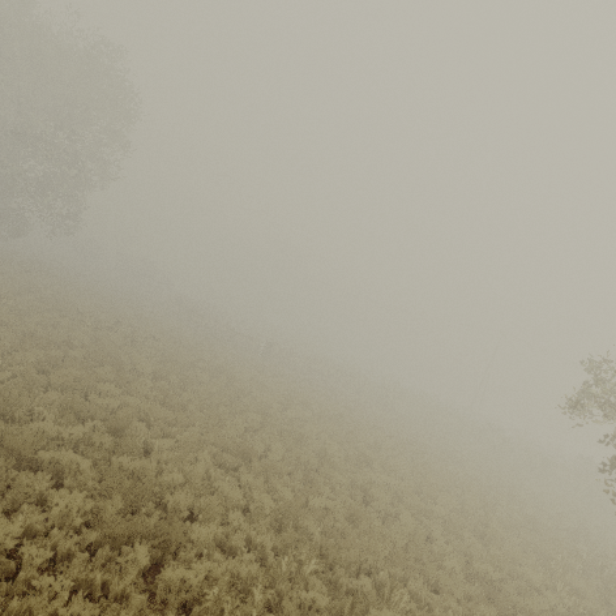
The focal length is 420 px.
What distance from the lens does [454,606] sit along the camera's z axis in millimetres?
7935

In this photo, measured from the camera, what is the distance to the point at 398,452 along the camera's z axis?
18.8 metres

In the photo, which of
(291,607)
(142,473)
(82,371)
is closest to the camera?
(291,607)

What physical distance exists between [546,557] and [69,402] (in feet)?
51.1

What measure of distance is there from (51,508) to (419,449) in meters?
18.5

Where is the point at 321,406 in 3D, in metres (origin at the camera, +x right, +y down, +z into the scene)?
(0.79, 5.61, 22.85)

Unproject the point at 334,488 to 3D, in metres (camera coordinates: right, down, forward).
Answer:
(0.82, 5.50, 12.12)

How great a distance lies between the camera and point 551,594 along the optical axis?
32.6ft

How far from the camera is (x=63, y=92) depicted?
30.5 metres

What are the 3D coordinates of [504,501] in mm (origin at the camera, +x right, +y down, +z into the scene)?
(8280, 8217, 16674)

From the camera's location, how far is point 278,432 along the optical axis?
15.5 m

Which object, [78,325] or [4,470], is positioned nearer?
[4,470]

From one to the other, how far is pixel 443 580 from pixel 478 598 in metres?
1.63

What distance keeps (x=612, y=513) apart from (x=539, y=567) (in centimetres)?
1794

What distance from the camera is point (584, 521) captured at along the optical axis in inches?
750

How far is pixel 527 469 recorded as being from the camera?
27.7m

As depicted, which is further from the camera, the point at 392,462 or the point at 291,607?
the point at 392,462

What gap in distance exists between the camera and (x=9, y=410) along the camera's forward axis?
951 cm

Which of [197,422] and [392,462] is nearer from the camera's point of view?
[197,422]

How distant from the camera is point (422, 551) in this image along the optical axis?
9.84 meters

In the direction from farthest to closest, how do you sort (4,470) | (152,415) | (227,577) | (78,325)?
1. (78,325)
2. (152,415)
3. (4,470)
4. (227,577)
